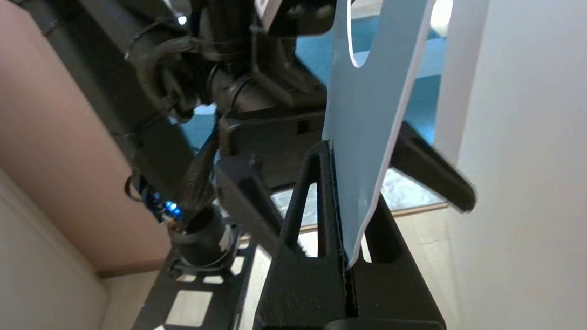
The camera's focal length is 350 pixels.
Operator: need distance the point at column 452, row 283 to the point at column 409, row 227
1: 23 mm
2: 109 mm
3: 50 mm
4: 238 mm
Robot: 4: 238 mm
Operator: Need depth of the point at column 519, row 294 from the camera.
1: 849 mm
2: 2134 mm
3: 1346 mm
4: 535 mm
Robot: 4: 535 mm
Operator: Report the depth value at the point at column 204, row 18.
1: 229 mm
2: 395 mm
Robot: 1: 229 mm
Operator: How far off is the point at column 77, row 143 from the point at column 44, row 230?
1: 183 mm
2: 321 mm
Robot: 2: 321 mm
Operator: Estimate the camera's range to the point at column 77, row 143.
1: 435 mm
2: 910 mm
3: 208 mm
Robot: 2: 910 mm
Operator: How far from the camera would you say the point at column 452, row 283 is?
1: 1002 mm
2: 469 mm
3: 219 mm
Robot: 1: 1002 mm
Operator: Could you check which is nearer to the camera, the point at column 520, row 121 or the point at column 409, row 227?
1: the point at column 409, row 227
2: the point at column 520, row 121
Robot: 2: the point at column 520, row 121
